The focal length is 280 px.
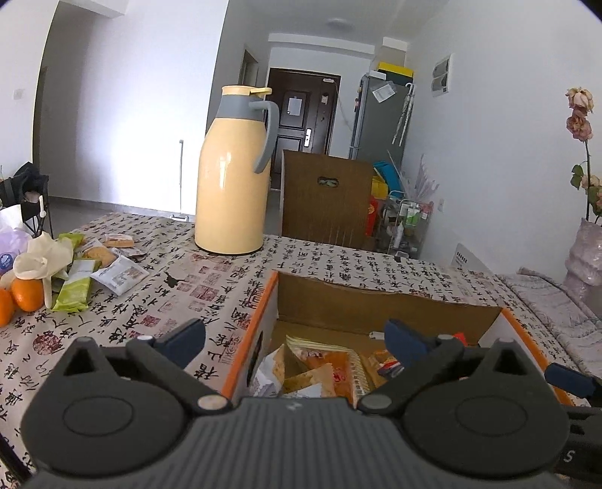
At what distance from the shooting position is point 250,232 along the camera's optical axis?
51.3cm

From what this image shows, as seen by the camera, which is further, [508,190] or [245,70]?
[245,70]

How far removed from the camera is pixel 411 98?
248.0cm

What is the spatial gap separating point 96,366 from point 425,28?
3354 millimetres

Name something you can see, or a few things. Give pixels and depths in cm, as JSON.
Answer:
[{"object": "cardboard box", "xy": [391, 305], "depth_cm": 32.7}, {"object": "yellow thermos jug", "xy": [231, 176], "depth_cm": 45.7}, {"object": "tablecloth", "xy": [211, 296], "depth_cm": 37.7}, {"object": "orange wrapped pastry", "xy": [331, 372], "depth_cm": 22.7}]

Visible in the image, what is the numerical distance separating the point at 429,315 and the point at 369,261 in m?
0.258

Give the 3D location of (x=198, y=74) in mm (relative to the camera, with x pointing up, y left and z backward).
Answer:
(1676, 928, -2163)

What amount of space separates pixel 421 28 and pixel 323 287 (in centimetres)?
331.9

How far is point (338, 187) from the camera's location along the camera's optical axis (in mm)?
1129

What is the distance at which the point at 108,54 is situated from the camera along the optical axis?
6.619ft

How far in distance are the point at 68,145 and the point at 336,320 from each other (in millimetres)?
3834

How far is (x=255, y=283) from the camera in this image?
42.7cm

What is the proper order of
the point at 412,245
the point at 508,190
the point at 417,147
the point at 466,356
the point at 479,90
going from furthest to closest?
1. the point at 417,147
2. the point at 412,245
3. the point at 479,90
4. the point at 508,190
5. the point at 466,356

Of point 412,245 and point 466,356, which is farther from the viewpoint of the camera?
point 412,245

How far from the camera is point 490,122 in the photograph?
111.6cm

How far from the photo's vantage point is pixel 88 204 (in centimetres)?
273.5

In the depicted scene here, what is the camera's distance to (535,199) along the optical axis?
0.795 m

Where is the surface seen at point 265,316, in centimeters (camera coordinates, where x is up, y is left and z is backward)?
(-6.4, 3.0, -27.1)
